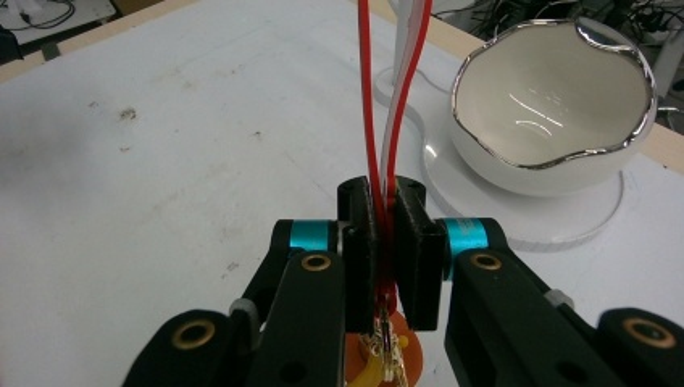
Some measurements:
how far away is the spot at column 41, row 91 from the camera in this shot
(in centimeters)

about 42.1 centimeters

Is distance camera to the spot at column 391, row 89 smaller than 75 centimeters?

yes

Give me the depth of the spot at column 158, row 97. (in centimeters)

about 40.1 centimeters

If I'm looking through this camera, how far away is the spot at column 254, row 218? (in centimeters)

about 29.8 centimeters

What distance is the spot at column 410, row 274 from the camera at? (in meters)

about 0.083 meters

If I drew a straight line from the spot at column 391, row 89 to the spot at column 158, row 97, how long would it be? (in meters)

about 0.265 meters

